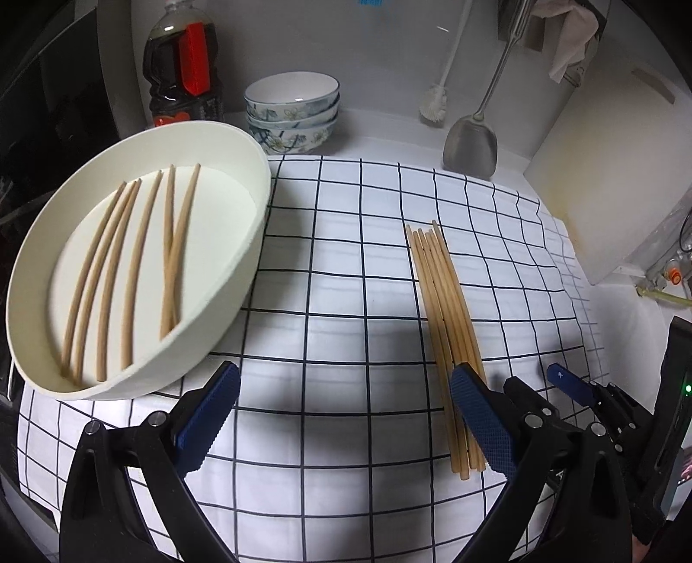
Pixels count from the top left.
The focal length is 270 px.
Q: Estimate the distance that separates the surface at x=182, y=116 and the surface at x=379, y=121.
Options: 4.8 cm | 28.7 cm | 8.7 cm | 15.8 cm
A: 28.7 cm
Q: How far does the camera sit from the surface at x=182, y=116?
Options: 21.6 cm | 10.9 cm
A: 21.6 cm
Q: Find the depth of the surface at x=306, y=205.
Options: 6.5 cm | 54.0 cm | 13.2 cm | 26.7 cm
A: 26.7 cm
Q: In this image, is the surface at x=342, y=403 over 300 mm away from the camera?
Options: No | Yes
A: No
